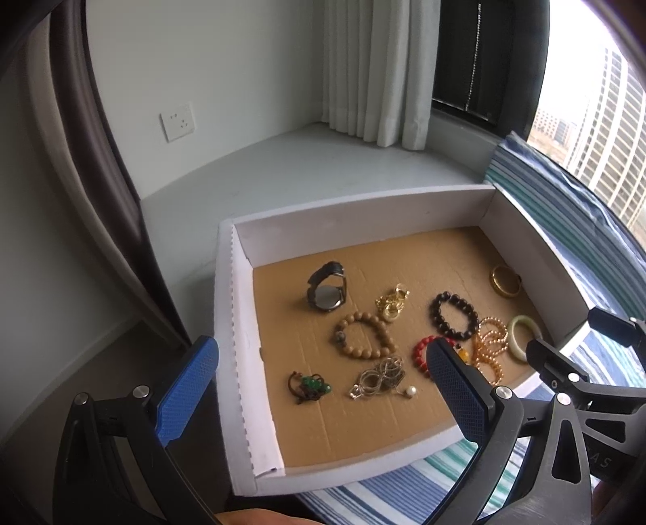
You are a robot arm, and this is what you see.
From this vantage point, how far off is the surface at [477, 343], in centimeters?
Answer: 28.4 cm.
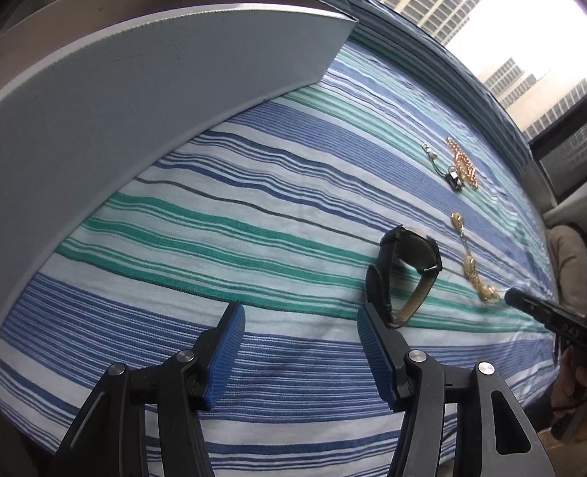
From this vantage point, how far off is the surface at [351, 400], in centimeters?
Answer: 12.7 cm.
